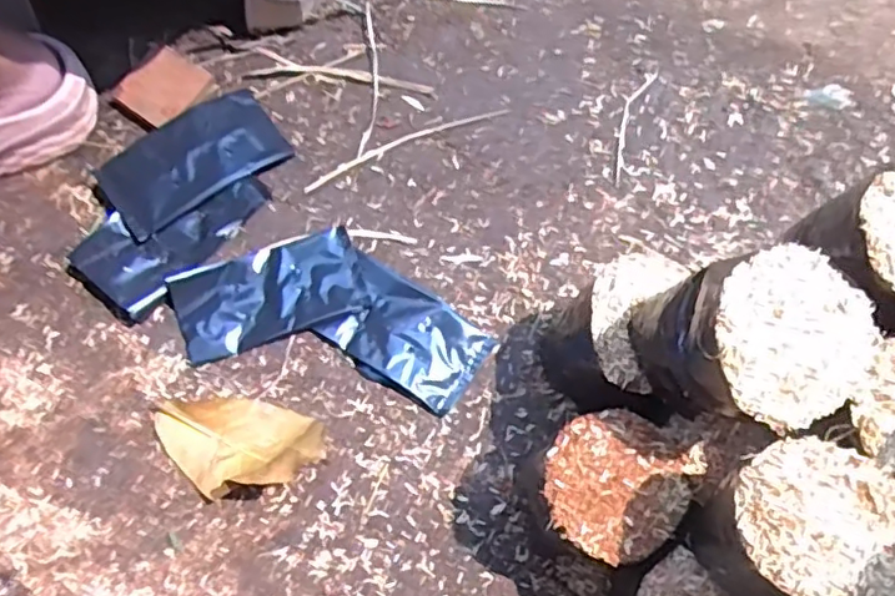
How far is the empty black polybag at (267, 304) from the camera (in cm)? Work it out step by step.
Edges: (175, 315), (357, 259)
Real size: about 15.4 cm
Apparent size = sqrt((357 - 175)^2 + (315 - 259)^2) = 190 px
Focal length: about 750 px
Depth = focal length * real size / apparent size = 750 * 15.4 / 190 = 60.8 cm
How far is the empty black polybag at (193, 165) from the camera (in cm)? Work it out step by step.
Edges: (107, 206), (269, 115)
Real size: about 15.3 cm
Apparent size = sqrt((269 - 107)^2 + (206 - 115)^2) = 186 px
Depth = focal length * real size / apparent size = 750 * 15.3 / 186 = 61.7 cm
